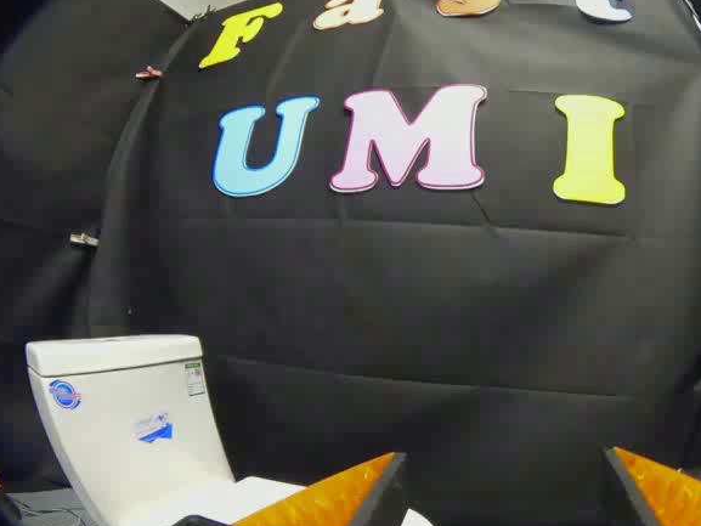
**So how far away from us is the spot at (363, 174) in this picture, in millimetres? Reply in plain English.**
The range from the camera to the spot at (363, 174) is 814 millimetres.

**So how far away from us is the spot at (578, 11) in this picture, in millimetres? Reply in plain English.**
The range from the camera to the spot at (578, 11) is 669 millimetres.

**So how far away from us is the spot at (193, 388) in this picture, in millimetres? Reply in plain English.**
The range from the camera to the spot at (193, 388) is 609 millimetres.

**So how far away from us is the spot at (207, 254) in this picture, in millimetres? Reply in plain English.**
The range from the camera to the spot at (207, 254) is 939 millimetres.

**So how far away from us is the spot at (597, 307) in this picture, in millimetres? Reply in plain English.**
The range from the camera to the spot at (597, 307) is 601 millimetres.

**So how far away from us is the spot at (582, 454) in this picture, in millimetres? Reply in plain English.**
The range from the camera to the spot at (582, 454) is 578 millimetres.

